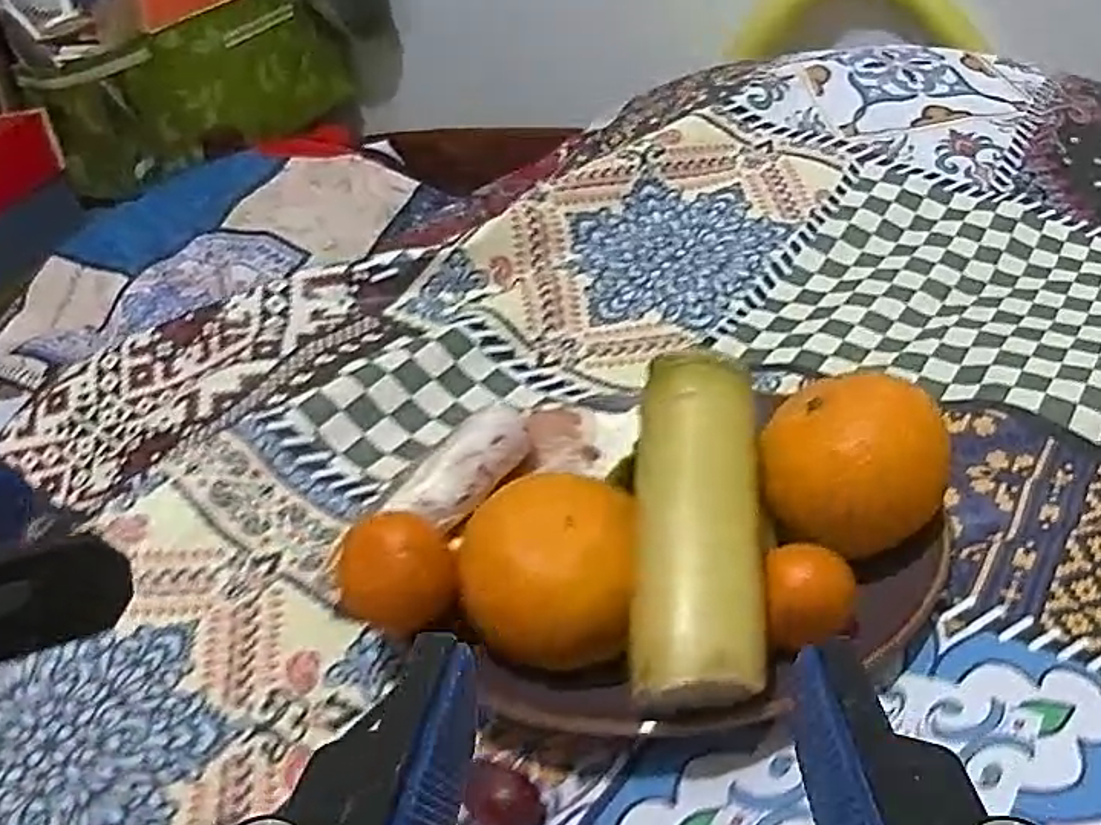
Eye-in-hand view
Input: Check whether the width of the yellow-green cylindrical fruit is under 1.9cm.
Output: no
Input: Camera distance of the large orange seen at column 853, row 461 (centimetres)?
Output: 29.1
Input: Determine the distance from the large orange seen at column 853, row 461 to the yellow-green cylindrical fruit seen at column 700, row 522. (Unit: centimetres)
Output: 6.3
